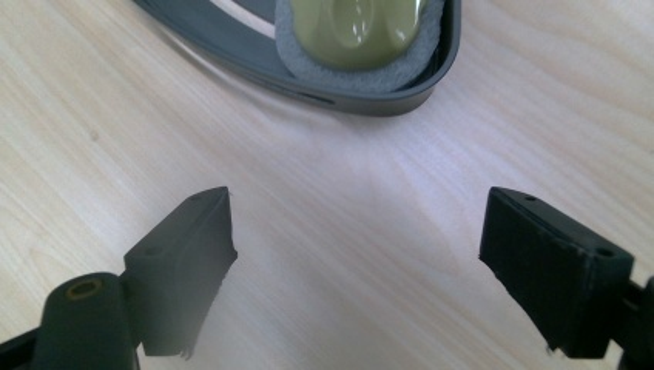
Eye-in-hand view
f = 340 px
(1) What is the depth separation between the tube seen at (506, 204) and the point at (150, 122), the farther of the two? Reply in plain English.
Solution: I can't see the tube here.
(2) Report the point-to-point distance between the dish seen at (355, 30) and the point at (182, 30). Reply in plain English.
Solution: As the crow flies, the dish seen at (355, 30) to the point at (182, 30) is 10.5 centimetres.
